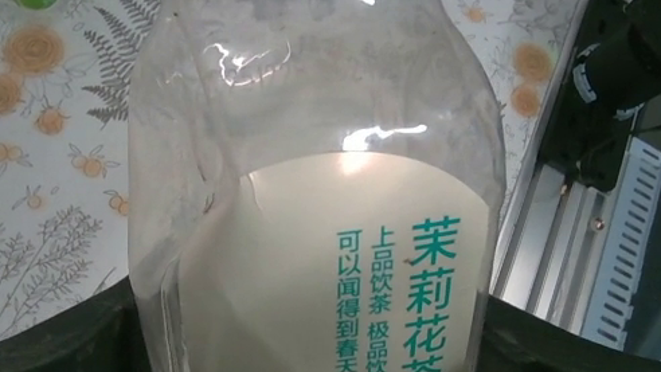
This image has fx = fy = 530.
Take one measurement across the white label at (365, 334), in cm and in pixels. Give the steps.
True size ≈ 4.2 cm
Edges: (184, 334), (468, 334)
Size in pixels = 468 - 184 = 284 px
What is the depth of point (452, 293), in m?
0.073
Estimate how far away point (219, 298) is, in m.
0.070
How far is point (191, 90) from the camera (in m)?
0.074
